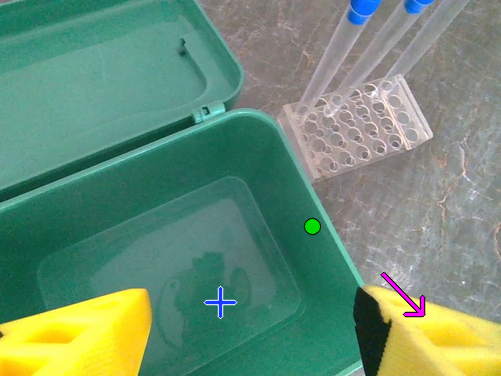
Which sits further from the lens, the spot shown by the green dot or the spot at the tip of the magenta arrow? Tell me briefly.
I think the spot shown by the green dot.
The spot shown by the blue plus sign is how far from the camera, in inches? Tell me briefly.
Somewhere near 10.7 in.
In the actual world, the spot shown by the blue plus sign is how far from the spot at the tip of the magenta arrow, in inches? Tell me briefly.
Looks like 8.8 in.
